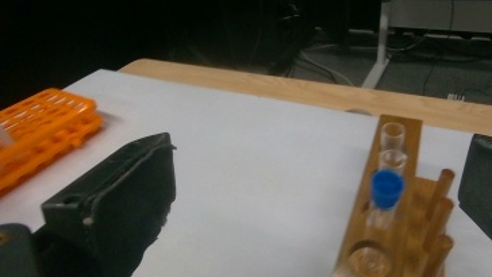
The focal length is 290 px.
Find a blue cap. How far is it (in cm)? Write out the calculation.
Pixel: (387, 185)
Edge pixels: (387, 170), (387, 208)
Size in pixels = 208 - 170 = 38 px
True size ≈ 2.0 cm
Distance = focal length · true size / size in pixels = 290 · 2.0 / 38 = 15.3 cm
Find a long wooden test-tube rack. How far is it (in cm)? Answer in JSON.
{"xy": [414, 245], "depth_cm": 23.6}
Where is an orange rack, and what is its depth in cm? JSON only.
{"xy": [49, 124], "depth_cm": 37.9}
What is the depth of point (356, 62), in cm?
180.5
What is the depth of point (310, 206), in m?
0.295
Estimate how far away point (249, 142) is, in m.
0.381
